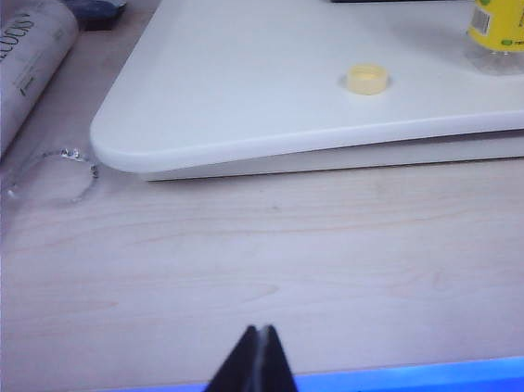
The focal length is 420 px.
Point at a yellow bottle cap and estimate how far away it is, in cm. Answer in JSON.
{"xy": [367, 80], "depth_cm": 34.1}
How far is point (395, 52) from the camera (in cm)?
40.7
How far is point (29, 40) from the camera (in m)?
0.450
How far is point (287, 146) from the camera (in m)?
0.306
